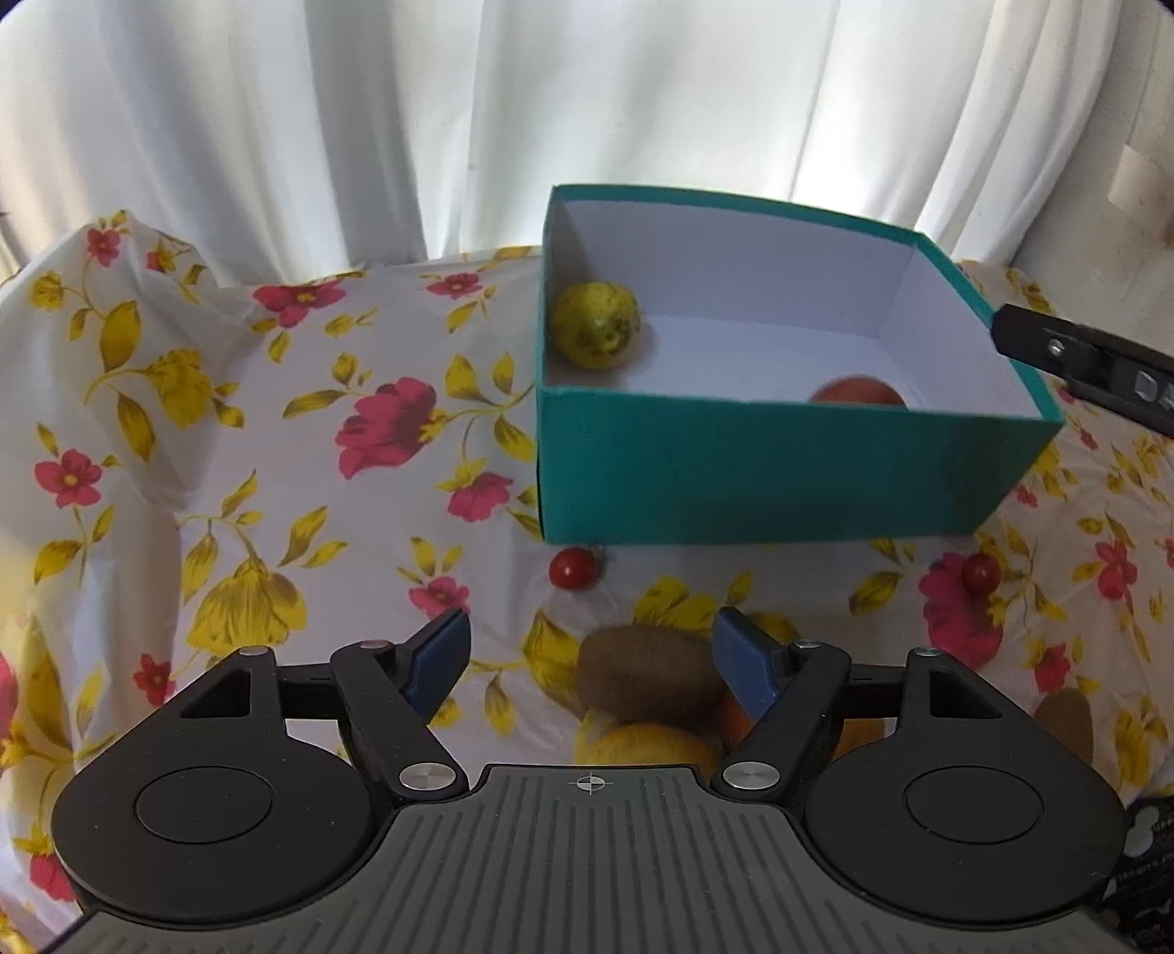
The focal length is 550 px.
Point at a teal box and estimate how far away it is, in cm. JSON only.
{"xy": [698, 442], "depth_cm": 22.1}
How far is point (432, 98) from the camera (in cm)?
33.6
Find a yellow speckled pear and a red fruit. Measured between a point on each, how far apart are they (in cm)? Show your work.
Yellow speckled pear: at (593, 323), depth ≈ 33.4 cm
Red fruit: at (980, 571), depth ≈ 26.5 cm
Gap in the image plane ≈ 27.9 cm
Depth gap = 33.4 - 26.5 = 6.9 cm
Distance = √(gap in the image plane² + depth gap²) = √(27.9² + 6.9²) = 28.7 cm
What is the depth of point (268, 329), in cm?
39.3
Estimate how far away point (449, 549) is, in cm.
28.3
